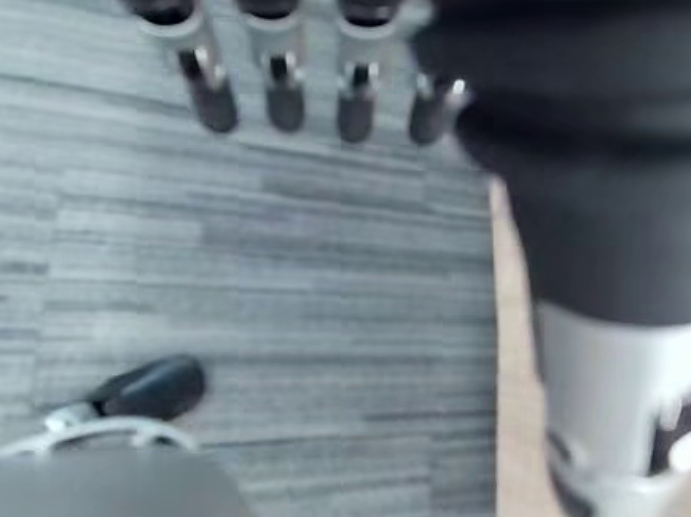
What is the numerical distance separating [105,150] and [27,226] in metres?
0.118

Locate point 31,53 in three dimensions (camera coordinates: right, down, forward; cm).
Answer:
(-36.4, -23.9, 54.9)

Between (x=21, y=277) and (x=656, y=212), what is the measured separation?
602mm

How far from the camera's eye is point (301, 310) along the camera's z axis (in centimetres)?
61.5

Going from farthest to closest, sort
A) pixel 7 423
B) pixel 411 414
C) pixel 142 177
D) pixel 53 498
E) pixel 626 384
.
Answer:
pixel 411 414 > pixel 142 177 > pixel 7 423 > pixel 53 498 > pixel 626 384

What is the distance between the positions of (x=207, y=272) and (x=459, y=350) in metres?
0.363

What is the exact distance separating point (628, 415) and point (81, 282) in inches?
22.27

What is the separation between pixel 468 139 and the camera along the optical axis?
0.193 ft

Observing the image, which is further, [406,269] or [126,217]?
[406,269]

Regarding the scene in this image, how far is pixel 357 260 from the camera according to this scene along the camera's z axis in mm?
651

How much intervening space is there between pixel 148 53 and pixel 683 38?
668 millimetres

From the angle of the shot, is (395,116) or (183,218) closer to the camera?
(183,218)

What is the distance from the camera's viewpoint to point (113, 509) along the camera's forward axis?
0.208 m

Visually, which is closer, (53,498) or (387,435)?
(53,498)

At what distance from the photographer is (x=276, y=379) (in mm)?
592

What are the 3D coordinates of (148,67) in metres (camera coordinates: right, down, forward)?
(-0.246, -0.240, 0.592)

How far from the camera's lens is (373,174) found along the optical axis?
679 mm

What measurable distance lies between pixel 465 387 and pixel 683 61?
68.8 centimetres

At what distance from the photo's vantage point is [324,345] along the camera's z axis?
61.8cm

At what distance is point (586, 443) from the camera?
0.296 ft

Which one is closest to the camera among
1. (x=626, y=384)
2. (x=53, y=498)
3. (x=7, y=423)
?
(x=626, y=384)

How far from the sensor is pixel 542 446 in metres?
0.619

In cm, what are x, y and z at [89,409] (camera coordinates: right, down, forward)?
(-26.2, 15.3, 50.5)
